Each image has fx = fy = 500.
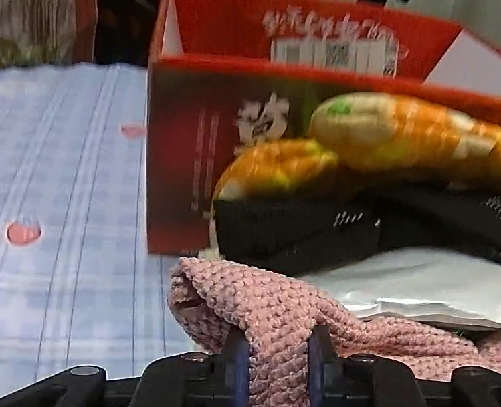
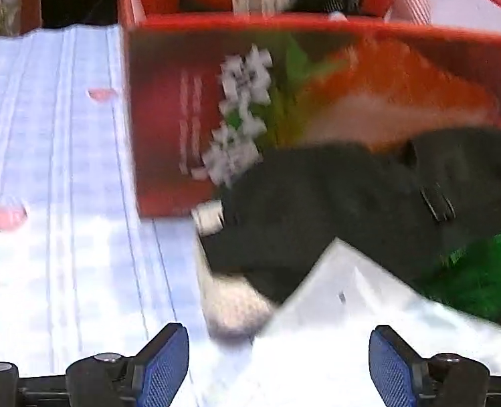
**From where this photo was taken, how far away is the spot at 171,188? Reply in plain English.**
That's 29.0cm.

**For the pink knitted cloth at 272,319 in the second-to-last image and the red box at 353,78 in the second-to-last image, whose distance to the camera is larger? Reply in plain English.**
The red box is the farther one.

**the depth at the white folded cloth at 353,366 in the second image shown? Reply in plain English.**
Roughly 21.7cm from the viewpoint.

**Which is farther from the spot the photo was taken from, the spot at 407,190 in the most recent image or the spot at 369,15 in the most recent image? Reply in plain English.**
The spot at 369,15 in the most recent image lies farther out.

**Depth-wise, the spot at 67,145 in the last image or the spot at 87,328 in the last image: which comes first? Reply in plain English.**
Pretty sure it's the spot at 87,328 in the last image.

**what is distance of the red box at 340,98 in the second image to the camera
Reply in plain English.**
Its depth is about 27.4cm.

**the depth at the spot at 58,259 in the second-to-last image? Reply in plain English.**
Roughly 29.1cm from the viewpoint.

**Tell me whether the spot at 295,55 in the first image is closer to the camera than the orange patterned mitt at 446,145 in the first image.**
No

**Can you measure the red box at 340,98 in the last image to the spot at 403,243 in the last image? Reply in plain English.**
About 8.9cm apart.

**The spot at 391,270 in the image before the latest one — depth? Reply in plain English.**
Roughly 20.9cm from the viewpoint.

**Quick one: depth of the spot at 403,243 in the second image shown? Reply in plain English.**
It's 24.2cm away.

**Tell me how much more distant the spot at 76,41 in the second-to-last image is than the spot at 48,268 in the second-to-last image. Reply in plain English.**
Looks like 66.9cm.

